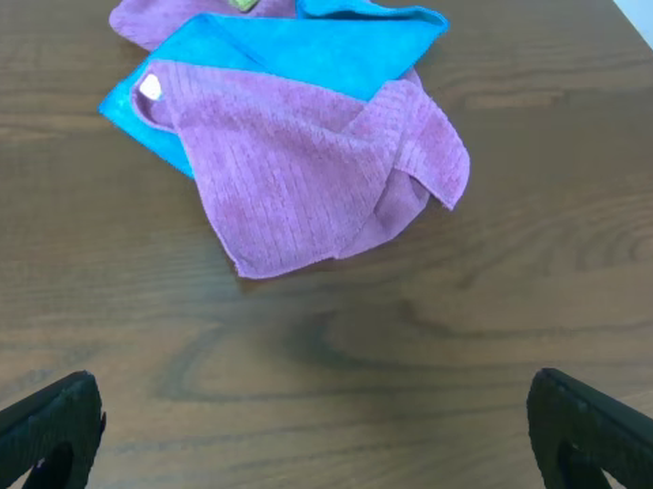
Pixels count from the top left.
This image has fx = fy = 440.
**Question:** Give me the depth of point <621, 322>.
(A) 0.244m
(B) 0.348m
(C) 0.171m
(D) 0.120m
**Answer:** B

**Question:** Give me the depth of point <588, 167>.
(A) 0.107m
(B) 0.054m
(C) 0.420m
(D) 0.212m
**Answer:** C

**Question:** Give me the depth of point <372, 98>.
(A) 0.373m
(B) 0.664m
**Answer:** A

